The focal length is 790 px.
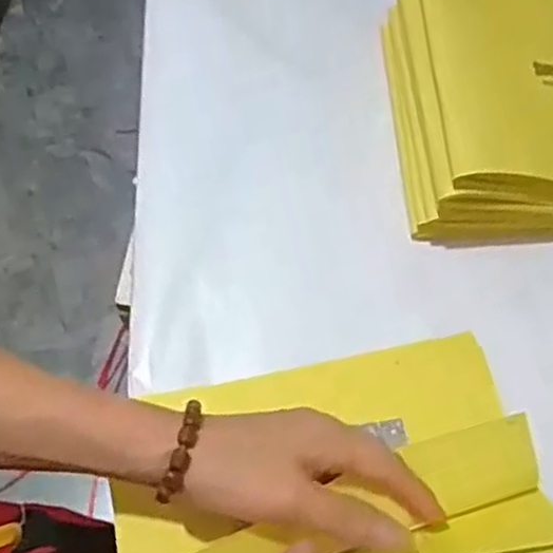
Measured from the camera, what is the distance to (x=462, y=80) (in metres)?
0.480

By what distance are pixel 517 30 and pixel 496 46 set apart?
23mm

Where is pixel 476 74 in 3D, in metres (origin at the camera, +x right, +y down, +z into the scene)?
(0.120, -0.121, 0.483)

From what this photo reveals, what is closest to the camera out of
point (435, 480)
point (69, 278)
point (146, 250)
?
point (435, 480)

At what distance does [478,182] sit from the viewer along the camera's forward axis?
452 mm

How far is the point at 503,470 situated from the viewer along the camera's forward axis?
0.400m

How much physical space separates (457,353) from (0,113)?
1.375m

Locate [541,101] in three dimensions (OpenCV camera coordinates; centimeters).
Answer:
(16.0, -10.5, 48.4)

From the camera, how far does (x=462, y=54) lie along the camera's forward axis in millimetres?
487

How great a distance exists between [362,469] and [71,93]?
1415 mm

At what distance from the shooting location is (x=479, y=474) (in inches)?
15.72

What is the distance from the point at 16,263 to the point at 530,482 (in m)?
1.225

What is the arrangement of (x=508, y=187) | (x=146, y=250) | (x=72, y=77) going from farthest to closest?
1. (x=72, y=77)
2. (x=146, y=250)
3. (x=508, y=187)

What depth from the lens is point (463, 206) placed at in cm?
47.4

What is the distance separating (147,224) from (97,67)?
4.055 ft

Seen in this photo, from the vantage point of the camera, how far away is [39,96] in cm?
162.4

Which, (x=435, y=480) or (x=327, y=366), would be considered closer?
(x=435, y=480)

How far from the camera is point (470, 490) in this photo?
15.96 inches

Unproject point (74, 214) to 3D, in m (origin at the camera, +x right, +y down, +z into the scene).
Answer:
(-0.383, -0.116, 1.514)

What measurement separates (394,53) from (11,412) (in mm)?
344

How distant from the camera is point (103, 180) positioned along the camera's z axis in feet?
5.110

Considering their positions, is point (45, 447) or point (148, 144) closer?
point (45, 447)

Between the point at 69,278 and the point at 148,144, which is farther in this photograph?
the point at 69,278
